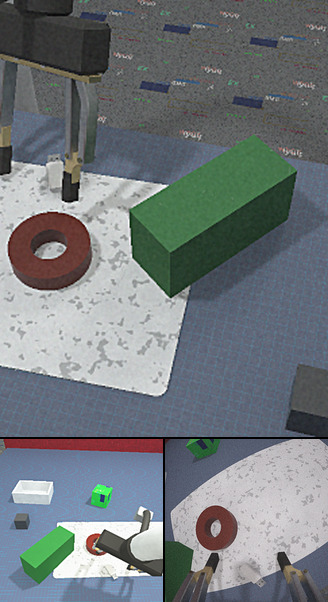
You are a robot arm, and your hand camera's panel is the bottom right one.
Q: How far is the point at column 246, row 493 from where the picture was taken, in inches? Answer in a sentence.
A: The camera is 6.6 inches from the point at column 246, row 493.
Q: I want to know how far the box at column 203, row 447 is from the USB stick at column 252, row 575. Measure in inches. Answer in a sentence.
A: I get 11.5 inches.
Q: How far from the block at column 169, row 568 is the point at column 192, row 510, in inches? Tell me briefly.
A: Approximately 4.9 inches.
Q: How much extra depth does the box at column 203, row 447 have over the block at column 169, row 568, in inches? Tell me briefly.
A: By about 2.8 inches.
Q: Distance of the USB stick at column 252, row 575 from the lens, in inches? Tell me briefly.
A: Around 5.2 inches.
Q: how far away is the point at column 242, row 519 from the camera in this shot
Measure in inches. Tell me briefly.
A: Maybe 6.4 inches.
